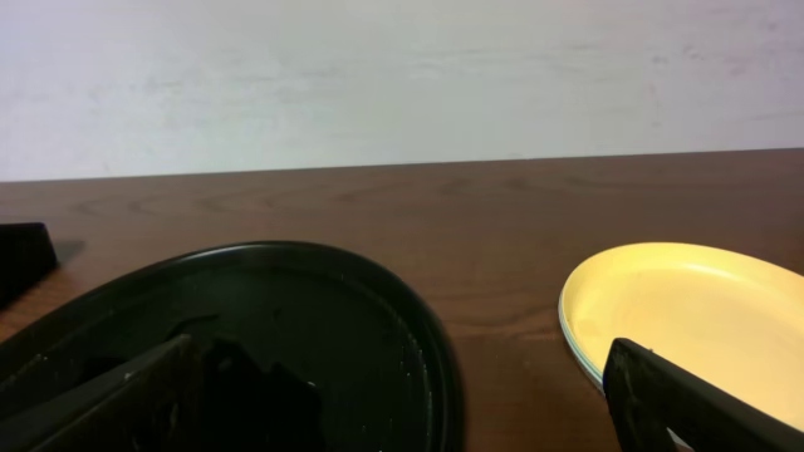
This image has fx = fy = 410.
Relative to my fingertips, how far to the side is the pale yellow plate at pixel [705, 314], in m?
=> About 0.232 meters to the right.
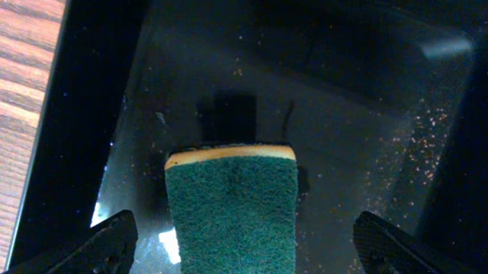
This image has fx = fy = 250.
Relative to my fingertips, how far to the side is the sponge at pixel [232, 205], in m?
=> About 0.004 meters to the left.
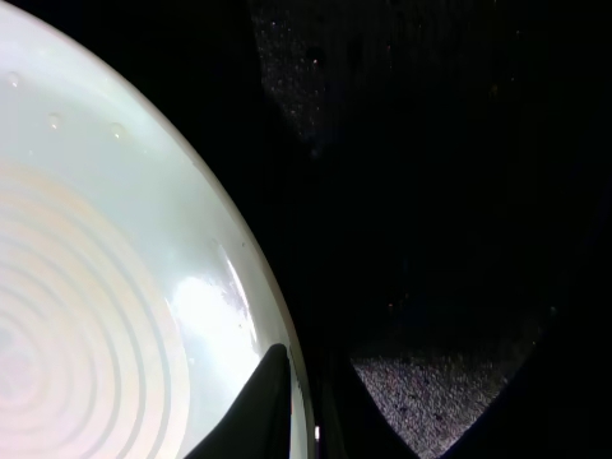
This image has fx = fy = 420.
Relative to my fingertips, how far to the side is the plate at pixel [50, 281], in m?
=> About 0.067 meters to the left.
